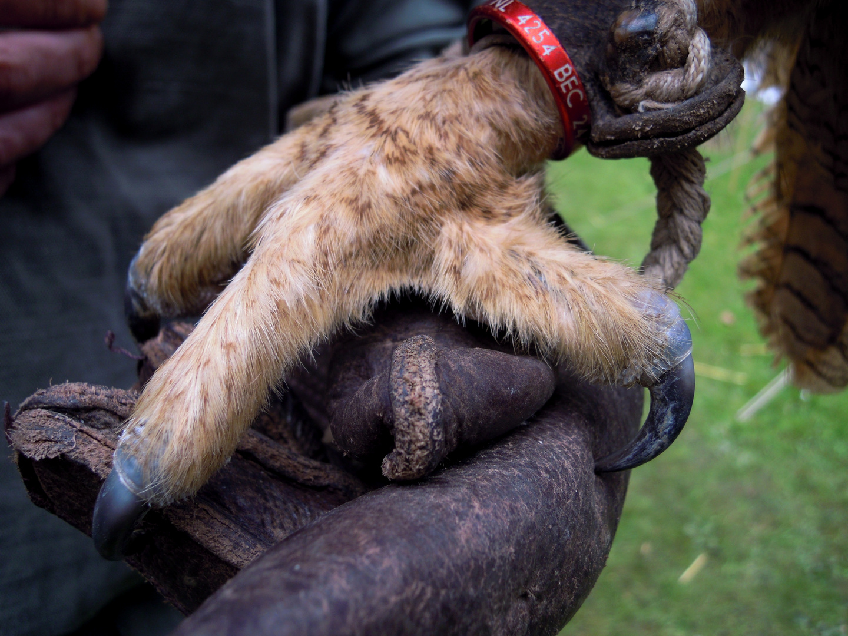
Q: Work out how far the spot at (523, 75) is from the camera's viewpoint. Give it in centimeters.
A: Approx. 16.8 centimeters.
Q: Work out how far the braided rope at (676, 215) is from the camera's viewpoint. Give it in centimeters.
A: Approx. 16.6 centimeters.
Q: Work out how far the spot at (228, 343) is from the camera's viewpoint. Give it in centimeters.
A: Approx. 14.4 centimeters.
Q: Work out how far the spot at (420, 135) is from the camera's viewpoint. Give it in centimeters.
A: Approx. 16.2 centimeters.
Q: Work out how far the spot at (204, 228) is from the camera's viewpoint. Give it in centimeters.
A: Approx. 17.3 centimeters.
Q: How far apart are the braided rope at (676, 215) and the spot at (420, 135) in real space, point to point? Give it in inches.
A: Approx. 2.4 inches.
